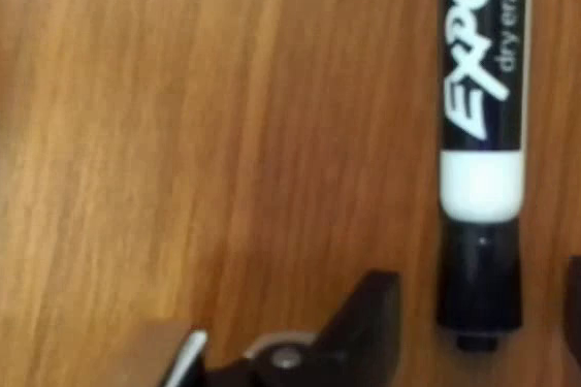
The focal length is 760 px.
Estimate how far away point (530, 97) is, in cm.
15.7
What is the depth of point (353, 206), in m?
0.154
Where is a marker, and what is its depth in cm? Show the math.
Pixel: (486, 42)
Edge pixels: (441, 99), (524, 100)
Size in the image = √((524 - 441)² + (100 - 99)²) = 83 px
Real size ≈ 1.6 cm
Depth = focal length × real size / size in the image = 760 × 1.6 / 83 = 14.7 cm
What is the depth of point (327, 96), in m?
0.150
